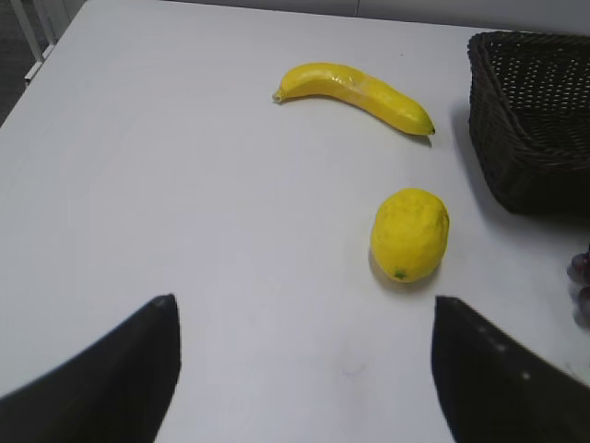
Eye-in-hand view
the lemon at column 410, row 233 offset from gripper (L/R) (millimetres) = 89 right
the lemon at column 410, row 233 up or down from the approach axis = down
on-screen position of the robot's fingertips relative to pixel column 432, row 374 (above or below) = above
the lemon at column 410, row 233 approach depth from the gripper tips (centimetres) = 23
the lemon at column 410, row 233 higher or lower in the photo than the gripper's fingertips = higher
